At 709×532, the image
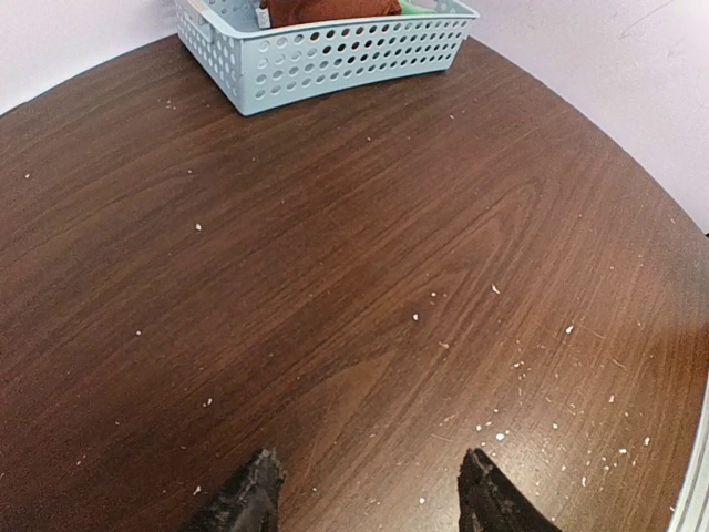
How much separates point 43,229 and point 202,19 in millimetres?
199

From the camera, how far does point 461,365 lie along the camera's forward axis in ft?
0.72

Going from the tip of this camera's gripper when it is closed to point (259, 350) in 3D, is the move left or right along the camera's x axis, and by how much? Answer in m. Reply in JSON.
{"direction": "left", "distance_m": 0.059}

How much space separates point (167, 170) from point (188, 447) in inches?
7.67

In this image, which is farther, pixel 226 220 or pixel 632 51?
pixel 632 51

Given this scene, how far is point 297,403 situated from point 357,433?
36 mm

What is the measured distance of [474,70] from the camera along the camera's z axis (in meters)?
0.42

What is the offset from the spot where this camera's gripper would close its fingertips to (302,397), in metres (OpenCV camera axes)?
(-0.034, 0.011, 0.097)

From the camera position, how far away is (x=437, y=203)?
281 millimetres

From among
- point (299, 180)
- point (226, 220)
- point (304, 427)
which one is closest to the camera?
point (304, 427)

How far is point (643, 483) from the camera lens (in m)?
0.20

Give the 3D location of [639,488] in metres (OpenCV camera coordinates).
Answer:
(0.205, 0.157, 0.194)

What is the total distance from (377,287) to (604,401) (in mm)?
189

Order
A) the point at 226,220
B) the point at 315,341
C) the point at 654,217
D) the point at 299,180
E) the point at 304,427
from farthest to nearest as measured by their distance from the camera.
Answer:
the point at 654,217
the point at 299,180
the point at 226,220
the point at 315,341
the point at 304,427

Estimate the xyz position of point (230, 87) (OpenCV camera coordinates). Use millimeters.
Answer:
(-110, -157, 267)

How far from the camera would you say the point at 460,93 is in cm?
38.0

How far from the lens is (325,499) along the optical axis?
6.52 inches

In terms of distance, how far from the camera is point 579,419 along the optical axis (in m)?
0.21

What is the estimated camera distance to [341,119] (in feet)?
1.02

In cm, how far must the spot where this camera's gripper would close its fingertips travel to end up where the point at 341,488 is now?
9.5

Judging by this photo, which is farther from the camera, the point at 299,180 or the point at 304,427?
the point at 299,180

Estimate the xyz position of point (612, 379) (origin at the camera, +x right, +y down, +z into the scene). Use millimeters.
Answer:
(190, 78, 235)

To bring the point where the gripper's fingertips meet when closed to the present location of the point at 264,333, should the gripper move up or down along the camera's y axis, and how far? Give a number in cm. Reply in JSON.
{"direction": "up", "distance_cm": 2.2}

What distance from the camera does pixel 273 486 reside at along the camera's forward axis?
3.52 inches

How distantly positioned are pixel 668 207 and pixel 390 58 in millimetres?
417

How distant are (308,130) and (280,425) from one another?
230 mm

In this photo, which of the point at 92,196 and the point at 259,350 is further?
the point at 92,196
